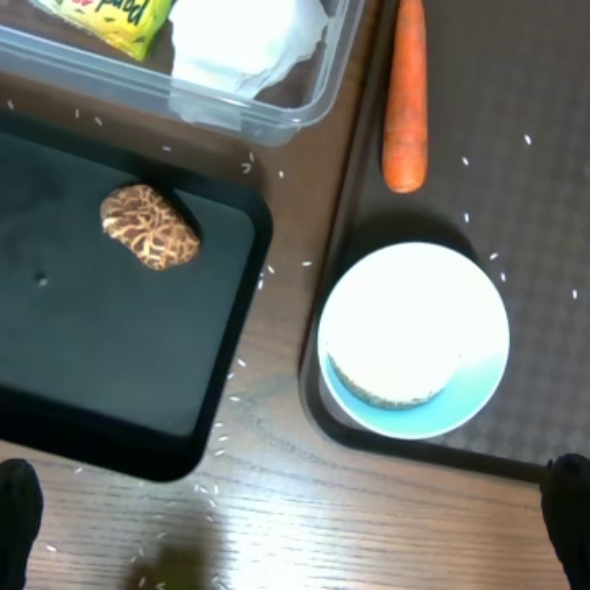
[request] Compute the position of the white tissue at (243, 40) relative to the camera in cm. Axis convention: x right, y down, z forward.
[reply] -3.0, -15.9, 32.9
